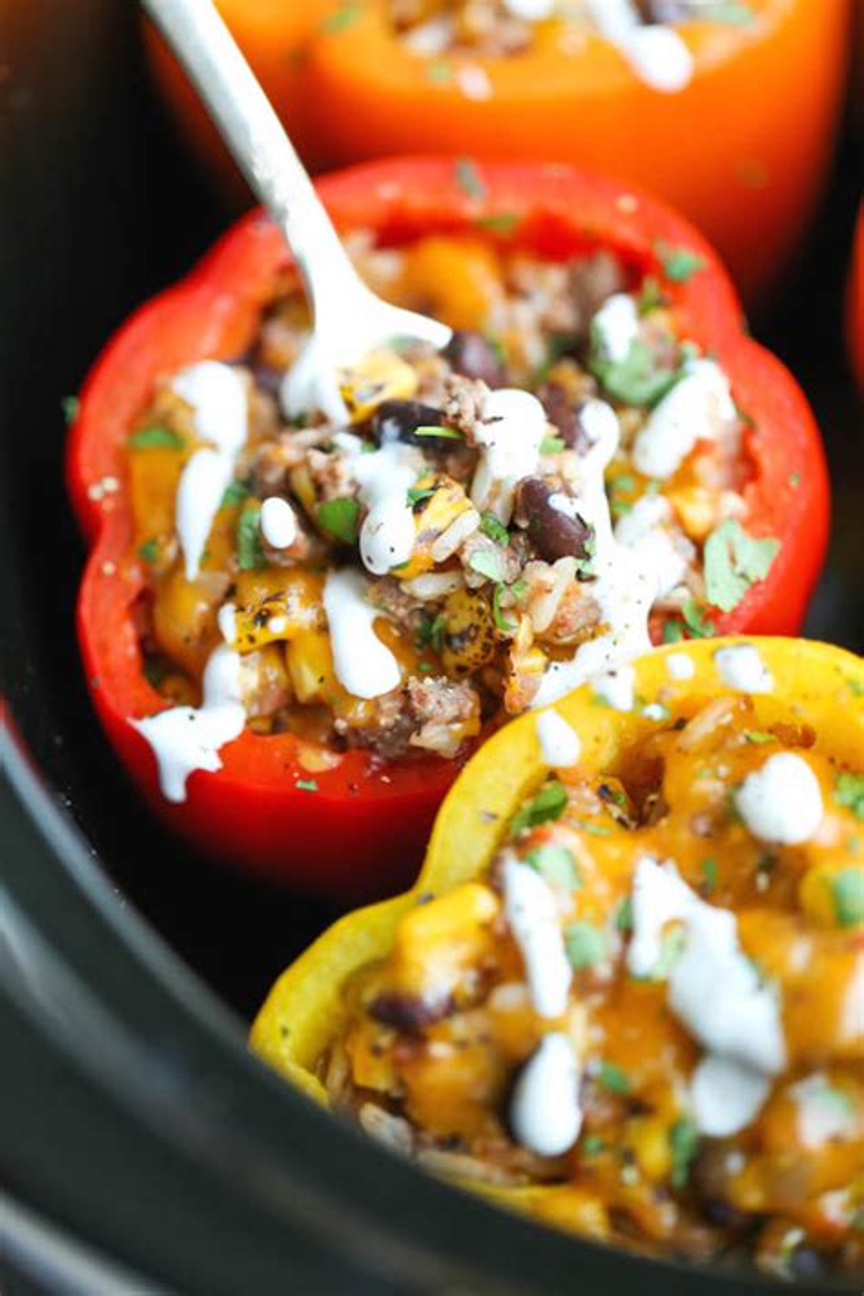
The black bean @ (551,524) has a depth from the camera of 26 cm.
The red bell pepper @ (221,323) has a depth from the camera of 30 cm.
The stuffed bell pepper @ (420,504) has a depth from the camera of 26 cm.
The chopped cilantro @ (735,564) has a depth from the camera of 28 cm.
